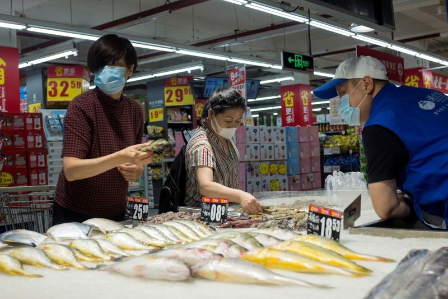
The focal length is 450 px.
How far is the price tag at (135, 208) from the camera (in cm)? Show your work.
Edge pixels: (137, 197), (137, 220)
True size ~ 12.5 cm
Size in the image = 220 - 197 = 23 px
Distance = focal length * true size / size in the image = 450 * 12.5 / 23 = 244.6 cm
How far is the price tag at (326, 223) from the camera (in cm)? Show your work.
Edge pixels: (307, 219), (341, 227)
True size ~ 13.8 cm
Size in the image = sqrt((341 - 307)**2 + (227 - 219)**2) = 35 px
Distance = focal length * true size / size in the image = 450 * 13.8 / 35 = 177.4 cm
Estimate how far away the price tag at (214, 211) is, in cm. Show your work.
Edge pixels: (201, 210), (227, 210)
True size ~ 13.5 cm
Size in the image = 227 - 201 = 26 px
Distance = focal length * true size / size in the image = 450 * 13.5 / 26 = 233.7 cm
